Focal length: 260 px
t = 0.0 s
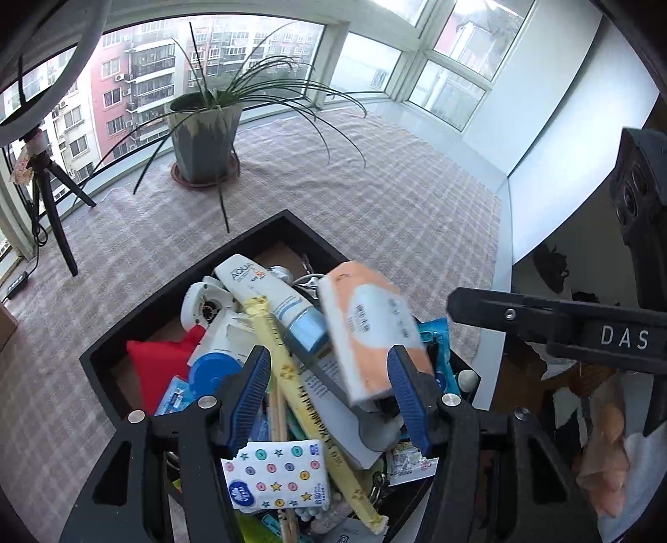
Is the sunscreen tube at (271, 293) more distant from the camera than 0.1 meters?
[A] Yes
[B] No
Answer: [A]
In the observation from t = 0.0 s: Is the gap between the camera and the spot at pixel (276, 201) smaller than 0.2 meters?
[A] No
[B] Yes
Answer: [A]
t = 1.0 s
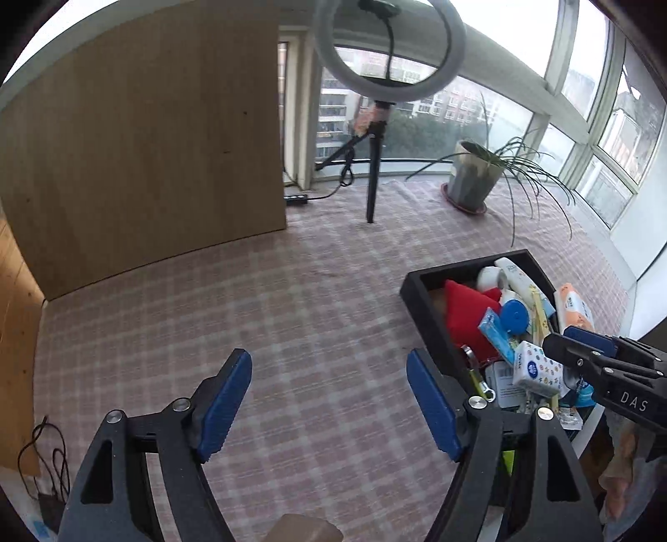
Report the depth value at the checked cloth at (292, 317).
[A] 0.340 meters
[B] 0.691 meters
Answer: [A]
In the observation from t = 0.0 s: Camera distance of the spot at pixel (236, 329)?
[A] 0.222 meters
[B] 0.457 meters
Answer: [A]
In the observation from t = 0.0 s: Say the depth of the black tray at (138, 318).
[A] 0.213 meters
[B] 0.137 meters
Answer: [A]
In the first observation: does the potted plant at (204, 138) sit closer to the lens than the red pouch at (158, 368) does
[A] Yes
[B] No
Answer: [B]
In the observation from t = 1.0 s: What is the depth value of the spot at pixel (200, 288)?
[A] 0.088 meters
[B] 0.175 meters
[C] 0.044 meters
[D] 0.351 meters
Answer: [D]
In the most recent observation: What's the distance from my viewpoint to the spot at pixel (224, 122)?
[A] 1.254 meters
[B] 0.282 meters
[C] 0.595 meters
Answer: [B]
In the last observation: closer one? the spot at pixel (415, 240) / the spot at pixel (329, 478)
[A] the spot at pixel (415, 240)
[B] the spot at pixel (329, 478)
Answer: [B]
